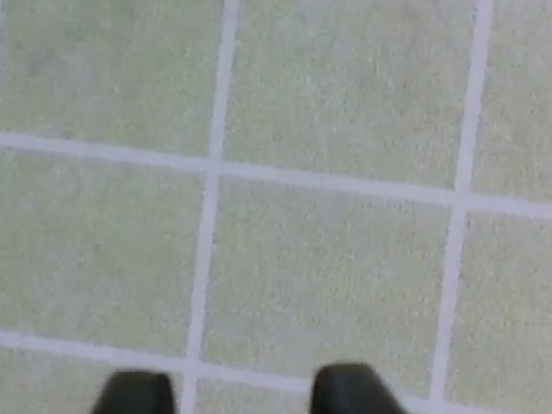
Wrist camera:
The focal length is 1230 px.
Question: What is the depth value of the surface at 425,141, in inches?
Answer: The camera is 9.4 in from the surface at 425,141.

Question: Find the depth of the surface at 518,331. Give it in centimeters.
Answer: Depth: 24.2 cm.

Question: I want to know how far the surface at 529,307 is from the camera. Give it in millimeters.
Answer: About 241 mm.

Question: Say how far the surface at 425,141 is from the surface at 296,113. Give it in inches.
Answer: Around 1.0 in, point to point.

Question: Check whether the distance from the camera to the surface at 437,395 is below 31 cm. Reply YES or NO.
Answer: YES

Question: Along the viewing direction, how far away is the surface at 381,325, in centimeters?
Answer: 24.5 cm, roughly.

